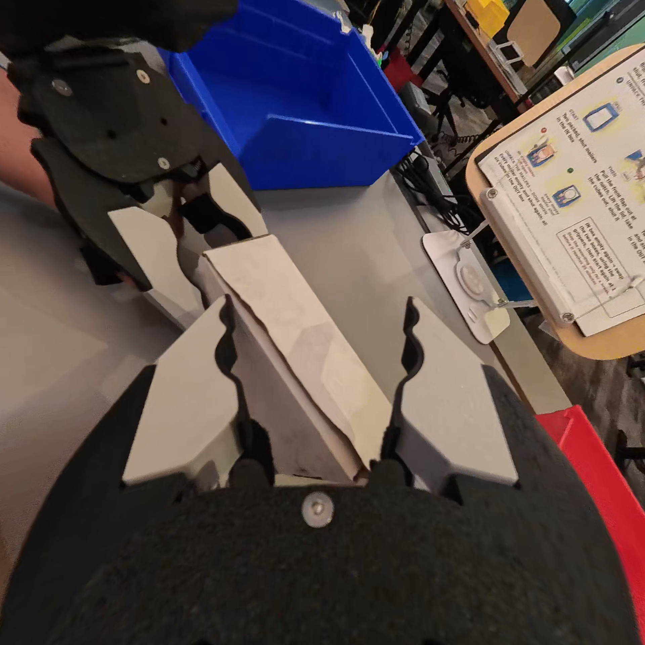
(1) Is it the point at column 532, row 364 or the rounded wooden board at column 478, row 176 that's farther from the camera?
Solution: the point at column 532, row 364
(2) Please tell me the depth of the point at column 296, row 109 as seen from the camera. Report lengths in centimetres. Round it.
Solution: 43 cm
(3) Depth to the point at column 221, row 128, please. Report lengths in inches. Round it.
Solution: 10 in
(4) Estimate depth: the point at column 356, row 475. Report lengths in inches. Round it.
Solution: 6 in
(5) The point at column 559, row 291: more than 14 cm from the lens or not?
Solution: yes
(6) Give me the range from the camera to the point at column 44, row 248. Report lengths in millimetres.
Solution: 201 mm
